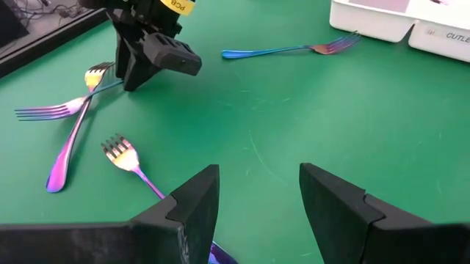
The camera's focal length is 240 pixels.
[INFO] the fork @ 125,158 forward distance from tips along the tool axis: 0.125 metres.
[INFO] the fork @ 125,158 sideways distance from gripper: Left 0.126 metres.
